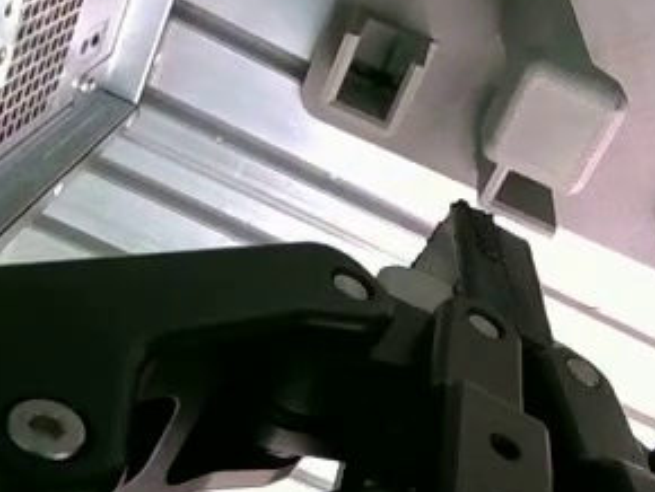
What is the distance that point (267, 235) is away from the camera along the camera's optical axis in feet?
1.34

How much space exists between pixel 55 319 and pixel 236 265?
0.03m

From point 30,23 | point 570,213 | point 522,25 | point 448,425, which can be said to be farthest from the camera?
point 570,213

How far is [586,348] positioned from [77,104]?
0.24 m

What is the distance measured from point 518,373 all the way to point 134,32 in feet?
0.95

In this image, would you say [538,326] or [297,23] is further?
[297,23]

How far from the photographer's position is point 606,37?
0.34 m

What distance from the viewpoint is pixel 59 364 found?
3.26 inches

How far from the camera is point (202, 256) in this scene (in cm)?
10.8

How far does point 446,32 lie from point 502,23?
0.072ft

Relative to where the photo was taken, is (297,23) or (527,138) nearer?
(527,138)

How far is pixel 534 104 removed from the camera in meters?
0.21

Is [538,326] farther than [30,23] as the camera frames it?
No

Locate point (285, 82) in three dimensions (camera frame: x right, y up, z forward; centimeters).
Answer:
(-1.6, 6.6, 37.6)

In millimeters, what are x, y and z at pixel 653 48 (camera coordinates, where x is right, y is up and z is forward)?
(125, 76, 339)

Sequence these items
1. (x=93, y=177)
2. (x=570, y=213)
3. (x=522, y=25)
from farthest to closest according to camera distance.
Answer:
(x=93, y=177) > (x=570, y=213) > (x=522, y=25)

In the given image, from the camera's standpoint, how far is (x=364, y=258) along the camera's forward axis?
15.99 inches

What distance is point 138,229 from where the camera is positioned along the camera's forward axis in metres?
0.42

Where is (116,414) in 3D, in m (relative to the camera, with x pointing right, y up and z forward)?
(-0.018, -0.015, 0.080)

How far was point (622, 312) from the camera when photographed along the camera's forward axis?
1.308 feet

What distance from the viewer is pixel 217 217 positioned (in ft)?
1.34

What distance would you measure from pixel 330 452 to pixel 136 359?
0.03m
